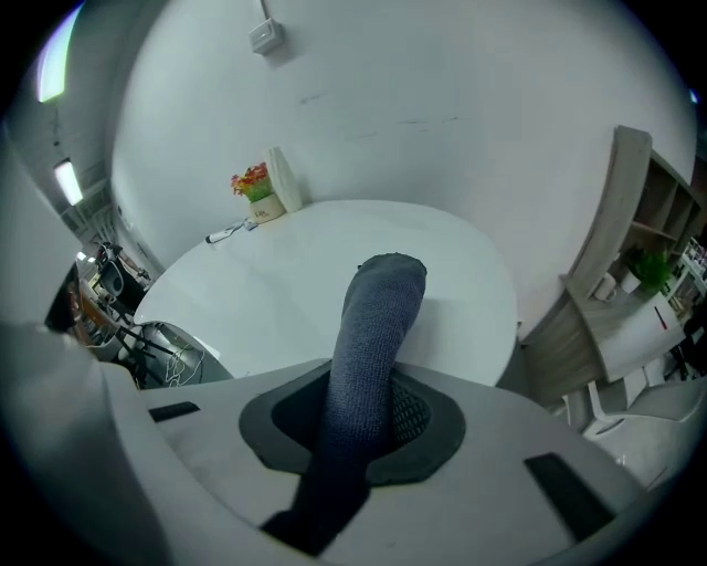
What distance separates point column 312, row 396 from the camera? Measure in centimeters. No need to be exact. About 7 centimeters from the camera.
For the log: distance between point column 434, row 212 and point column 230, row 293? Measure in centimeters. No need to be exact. Around 41 centimeters, point to point.
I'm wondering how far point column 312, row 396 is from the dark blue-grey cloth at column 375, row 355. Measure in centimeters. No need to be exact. Estimated: 4 centimeters.
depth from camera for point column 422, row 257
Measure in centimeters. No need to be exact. Depth: 21 centimeters.
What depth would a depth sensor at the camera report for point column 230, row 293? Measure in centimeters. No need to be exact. Around 25 centimeters.
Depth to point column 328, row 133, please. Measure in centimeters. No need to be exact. I'd say 38 centimeters.
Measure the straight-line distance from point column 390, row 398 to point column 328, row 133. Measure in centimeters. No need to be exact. 58 centimeters or so.
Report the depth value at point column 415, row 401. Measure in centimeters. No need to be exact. 6 centimeters from the camera.
